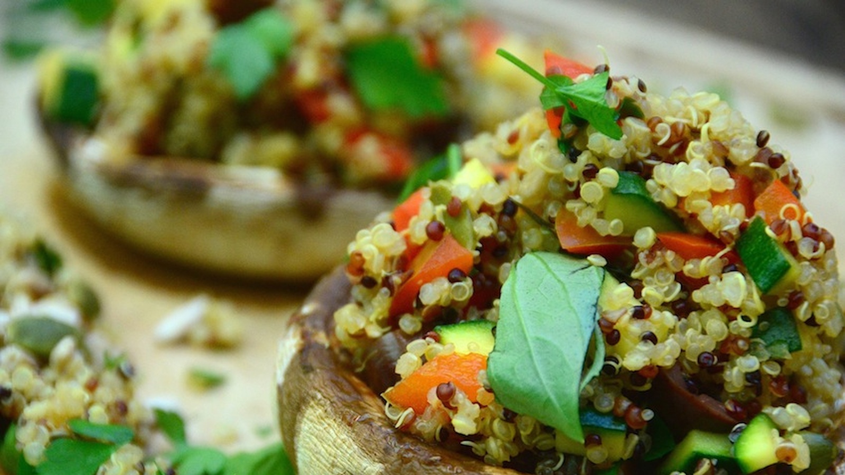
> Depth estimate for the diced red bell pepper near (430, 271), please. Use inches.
about 9.3 in
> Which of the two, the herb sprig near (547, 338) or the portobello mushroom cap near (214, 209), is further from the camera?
the portobello mushroom cap
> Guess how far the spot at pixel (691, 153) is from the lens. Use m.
about 0.228 m
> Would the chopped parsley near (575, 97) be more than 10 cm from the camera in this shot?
yes
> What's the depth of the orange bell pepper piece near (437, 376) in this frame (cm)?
about 22.4 cm
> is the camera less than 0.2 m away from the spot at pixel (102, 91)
no
